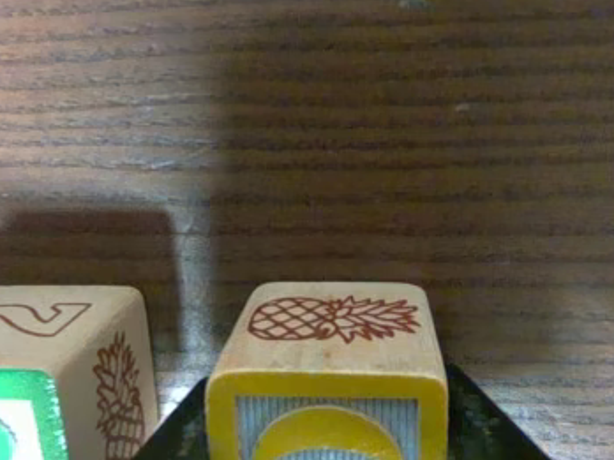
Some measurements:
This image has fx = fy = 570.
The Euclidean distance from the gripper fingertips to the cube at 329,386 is 2.5 cm.
